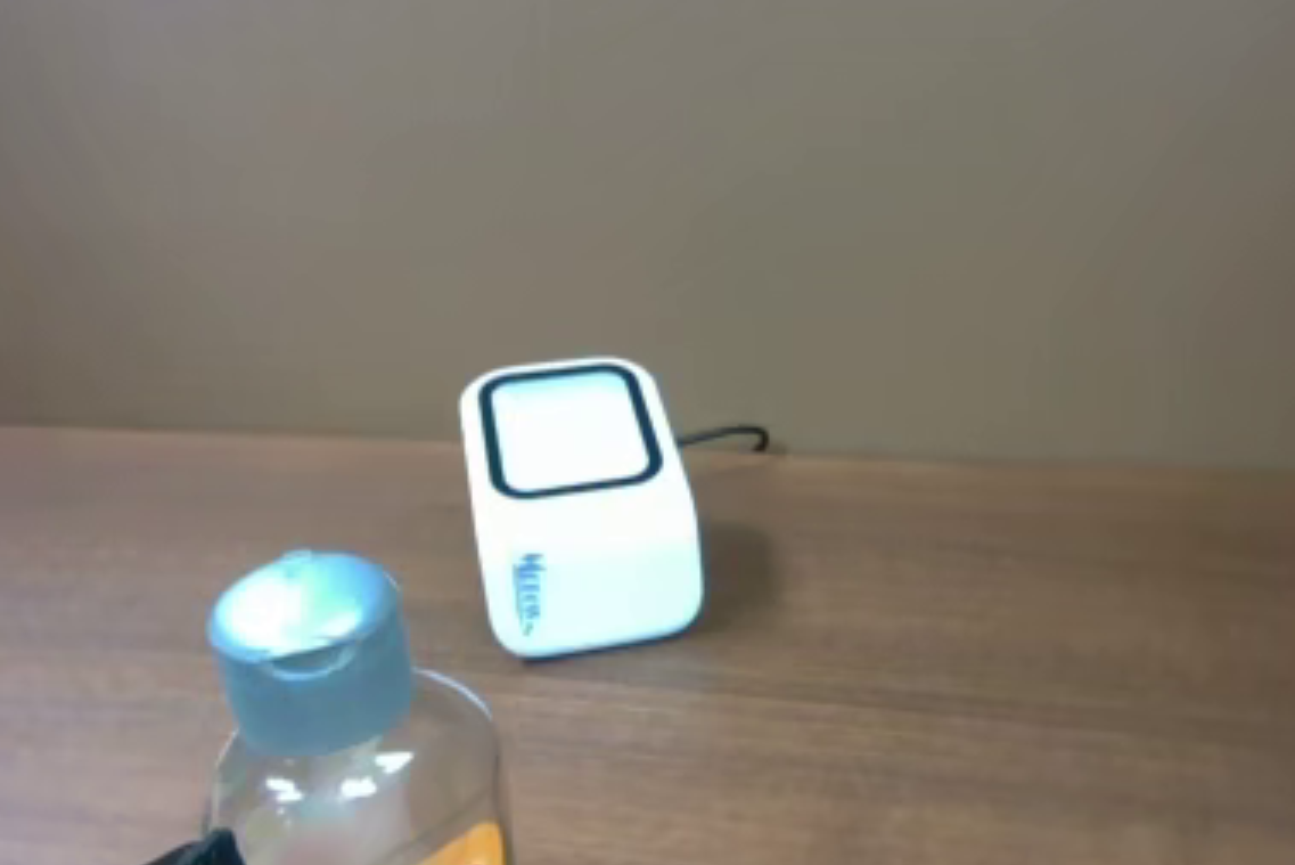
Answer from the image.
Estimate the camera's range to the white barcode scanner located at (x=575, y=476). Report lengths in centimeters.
Roughly 46.4 centimeters from the viewpoint.
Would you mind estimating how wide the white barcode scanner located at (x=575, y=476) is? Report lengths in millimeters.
I'd say 87 millimeters.
